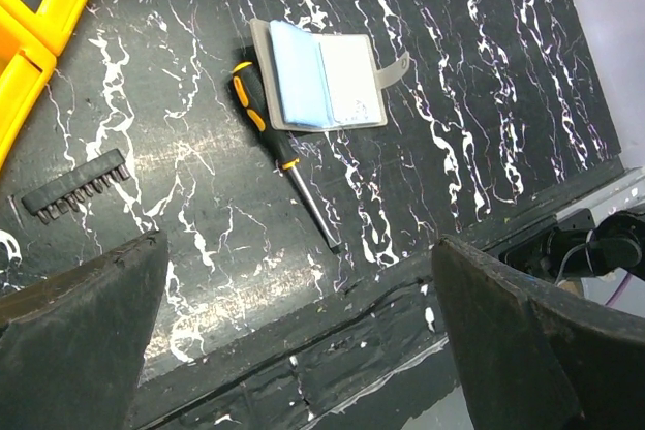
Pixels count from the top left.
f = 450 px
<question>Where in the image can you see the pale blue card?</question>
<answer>[299, 71]</answer>
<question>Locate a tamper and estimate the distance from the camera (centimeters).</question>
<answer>I can't spot any tamper.</answer>
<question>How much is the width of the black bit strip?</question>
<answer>about 2.5 cm</answer>
